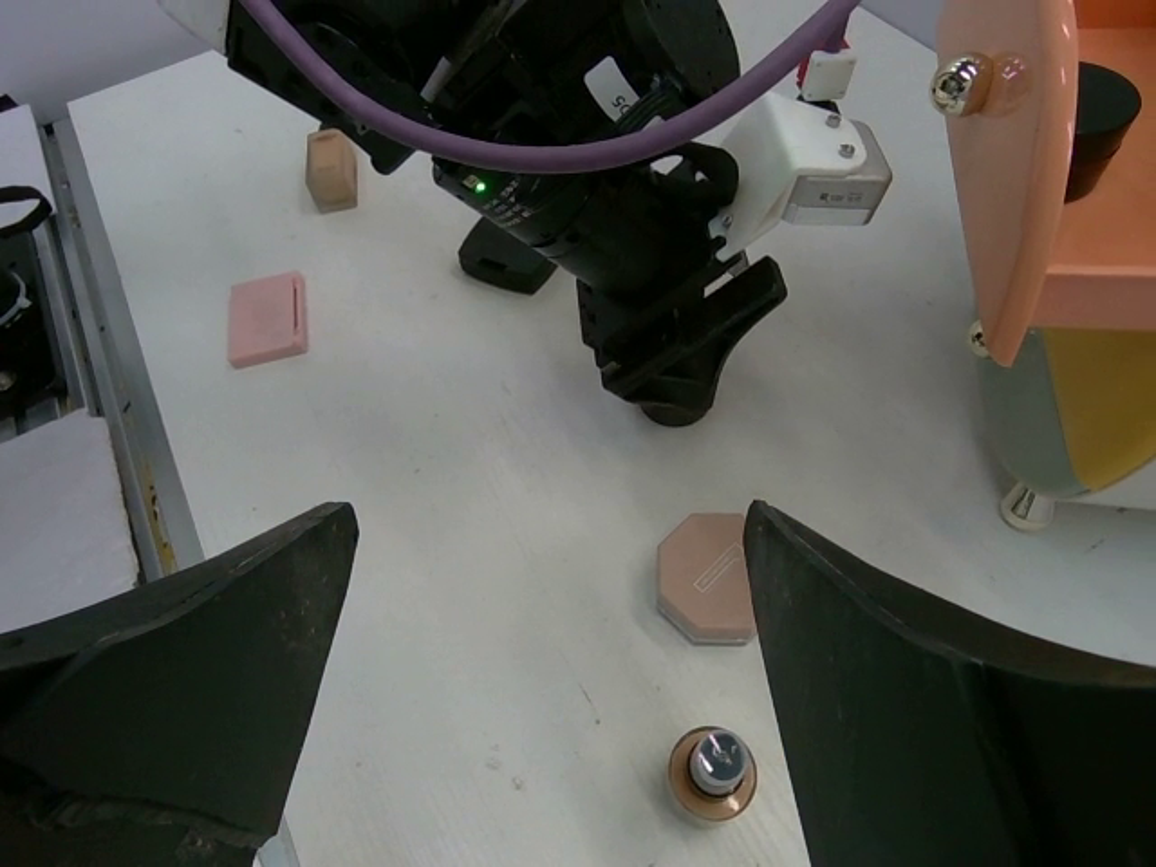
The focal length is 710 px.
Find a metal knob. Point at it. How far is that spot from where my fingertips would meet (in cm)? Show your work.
Where the fingertips would meet: pixel (548, 522), depth ~ 14.9 cm
Metal knob: pixel (961, 85), depth ~ 26.6 cm
Forward = object depth - fingertip depth = 26.6 - 14.9 = 11.7 cm
Right of the fingertips ~ 15.2 cm
Down from the fingertips ~ -15.3 cm
Total distance = sqrt(forward**2 + right**2 + down**2) = sqrt(11.7**2 + 15.2**2 + (-15.3)**2) = 24.5 cm
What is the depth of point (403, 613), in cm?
39.2
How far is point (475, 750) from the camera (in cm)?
35.2
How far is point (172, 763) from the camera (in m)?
0.084
